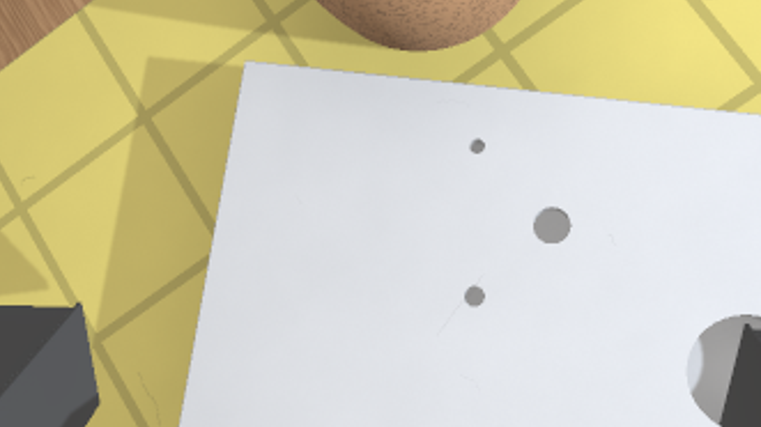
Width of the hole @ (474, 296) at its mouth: 0.2 in
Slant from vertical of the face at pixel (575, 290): 90 deg
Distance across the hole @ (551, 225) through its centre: 0.4 in
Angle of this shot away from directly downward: 14 deg
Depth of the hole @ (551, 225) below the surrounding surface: 0.2 in
